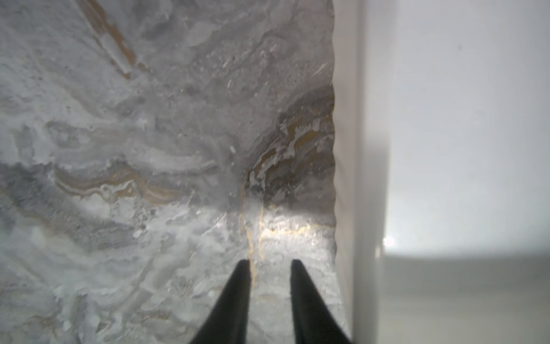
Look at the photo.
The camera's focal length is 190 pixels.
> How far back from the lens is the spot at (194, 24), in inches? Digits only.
3.7
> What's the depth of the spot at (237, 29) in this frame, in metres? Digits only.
0.093
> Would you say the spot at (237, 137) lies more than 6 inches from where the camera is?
No
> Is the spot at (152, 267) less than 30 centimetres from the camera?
Yes
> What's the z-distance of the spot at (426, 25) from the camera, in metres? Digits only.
0.087
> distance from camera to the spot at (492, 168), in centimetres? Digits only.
10.3
